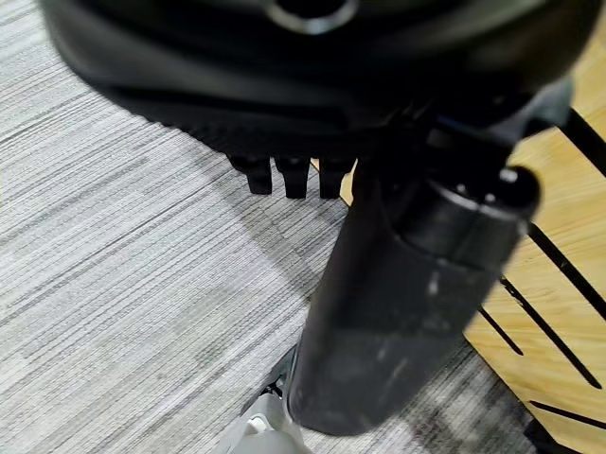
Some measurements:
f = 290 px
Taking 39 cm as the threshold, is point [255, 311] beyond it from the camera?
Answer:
yes
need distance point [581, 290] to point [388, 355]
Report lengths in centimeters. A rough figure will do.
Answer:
Looks like 31 cm.
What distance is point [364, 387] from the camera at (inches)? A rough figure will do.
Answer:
It's roughly 3 in from the lens.
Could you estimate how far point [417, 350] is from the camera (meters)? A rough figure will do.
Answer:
0.06 m from the camera.
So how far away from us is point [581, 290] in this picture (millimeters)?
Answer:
It's about 266 mm away.
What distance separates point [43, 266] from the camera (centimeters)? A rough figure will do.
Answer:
Roughly 56 cm from the viewpoint.
